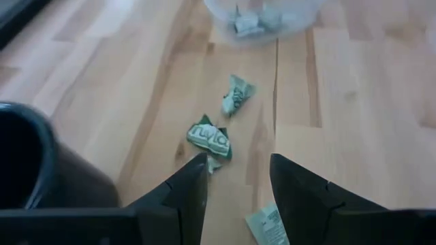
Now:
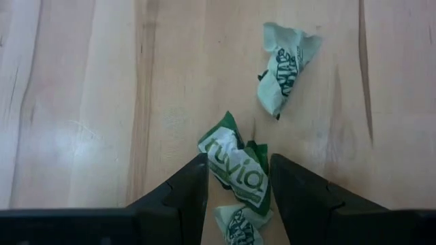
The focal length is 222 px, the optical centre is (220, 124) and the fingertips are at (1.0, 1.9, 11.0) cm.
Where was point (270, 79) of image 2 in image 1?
[229, 98]
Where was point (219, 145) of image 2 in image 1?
[201, 128]
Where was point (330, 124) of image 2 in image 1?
[254, 129]
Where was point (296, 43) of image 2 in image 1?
[244, 86]
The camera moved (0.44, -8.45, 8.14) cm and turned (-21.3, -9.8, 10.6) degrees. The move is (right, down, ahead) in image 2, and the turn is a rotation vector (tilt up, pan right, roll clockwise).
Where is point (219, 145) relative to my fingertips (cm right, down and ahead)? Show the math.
In image 1: (201, 128)
Lens distortion: small
With the camera's turn undone = (201, 128) rotated by (21.3, 9.8, -10.6) degrees = (232, 42)
Shift in y = 42 - 145 = -103 px
Pixels from centre = 42 - 124 = -82 px
Depth = (focal length * move down - pixels from centre * move ahead) / shift = (222 * (-8.45) - (-82) * 8.14) / (-103) = (-1875.9 - (-667.48)) / (-103) = -1208.42 / (-103) = 11.7 cm
Right of the camera = (x - centre x) * depth / focal length = (219 - 220) * 11.7 / 222 = -0.1 cm
Down from the camera = (y - centre y) * depth / focal length = (145 - 124) * 11.7 / 222 = 1.1 cm
Offset = (right, down, depth) - fingertips = (-0.1, 1.1, 11.7) - (1.0, 1.9, 11.0) = (-1.1, -0.8, 0.7) cm
Would closing now pinch that exact spot? maybe
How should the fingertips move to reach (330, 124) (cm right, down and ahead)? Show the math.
In image 1: (254, 129)
Lens distortion: small
With the camera's turn undone = (254, 129) rotated by (21.3, 9.8, -10.6) degrees = (291, 30)
Shift in y = 30 - 124 = -94 px
Pixels from centre = 30 - 124 = -94 px
Depth = (focal length * move down - pixels from centre * move ahead) / shift = (222 * (-8.45) - (-94) * 8.14) / (-94) = (-1875.9 - (-765.16)) / (-94) = -1110.74 / (-94) = 11.8 cm
Right of the camera = (x - centre x) * depth / focal length = (330 - 220) * 11.8 / 222 = 5.8 cm
Down from the camera = (y - centre y) * depth / focal length = (124 - 124) * 11.8 / 222 = 0.0 cm
Offset = (right, down, depth) - fingertips = (5.8, 0.0, 11.8) - (1.0, 1.9, 11.0) = (4.8, -1.9, 0.8) cm
Would closing now pinch that exact spot? no
